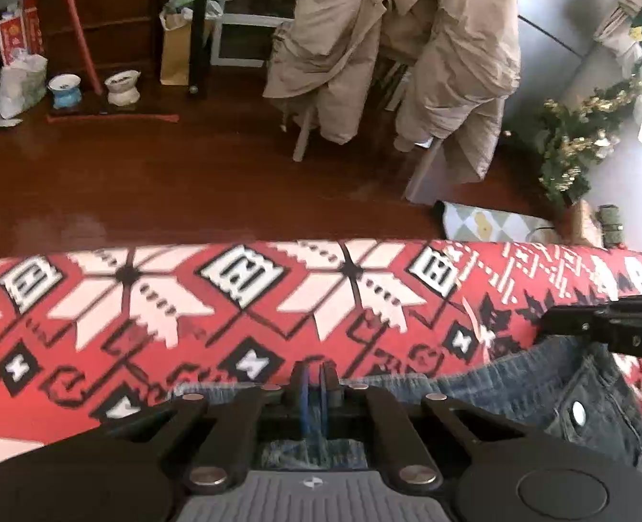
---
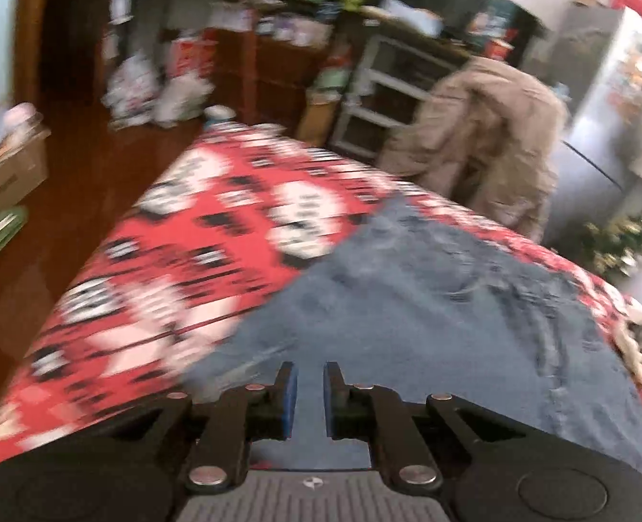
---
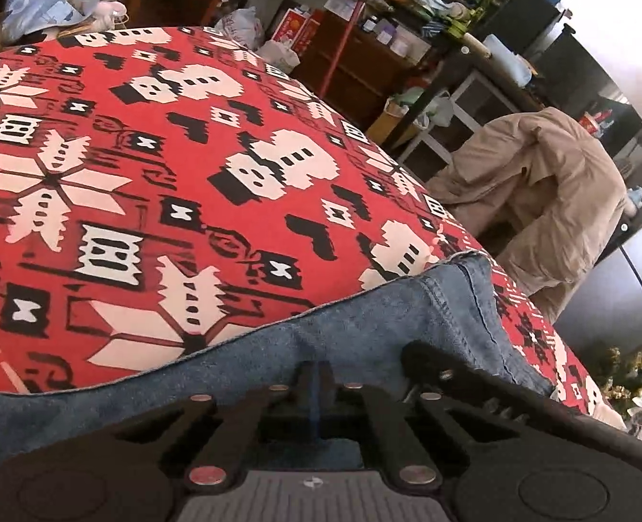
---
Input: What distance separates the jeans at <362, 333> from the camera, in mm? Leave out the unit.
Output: 177
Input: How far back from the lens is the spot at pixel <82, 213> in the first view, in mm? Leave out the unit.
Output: 778
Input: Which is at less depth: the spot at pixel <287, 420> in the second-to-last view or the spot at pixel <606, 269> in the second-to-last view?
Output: spot at pixel <287, 420> in the second-to-last view
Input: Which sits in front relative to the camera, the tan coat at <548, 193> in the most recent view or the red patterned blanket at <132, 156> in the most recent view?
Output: red patterned blanket
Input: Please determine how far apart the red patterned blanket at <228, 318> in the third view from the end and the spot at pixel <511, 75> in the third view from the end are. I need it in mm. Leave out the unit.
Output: 741
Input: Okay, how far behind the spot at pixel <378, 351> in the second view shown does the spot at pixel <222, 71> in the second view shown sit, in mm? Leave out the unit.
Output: 1216
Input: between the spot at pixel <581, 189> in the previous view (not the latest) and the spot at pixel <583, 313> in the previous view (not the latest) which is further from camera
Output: spot at pixel <581, 189> in the previous view (not the latest)
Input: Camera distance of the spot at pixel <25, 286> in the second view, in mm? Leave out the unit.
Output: 703
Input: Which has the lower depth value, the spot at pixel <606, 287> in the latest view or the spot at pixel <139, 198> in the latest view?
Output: spot at pixel <139, 198> in the latest view
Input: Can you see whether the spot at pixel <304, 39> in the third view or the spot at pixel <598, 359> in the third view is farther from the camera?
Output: spot at pixel <304, 39> in the third view
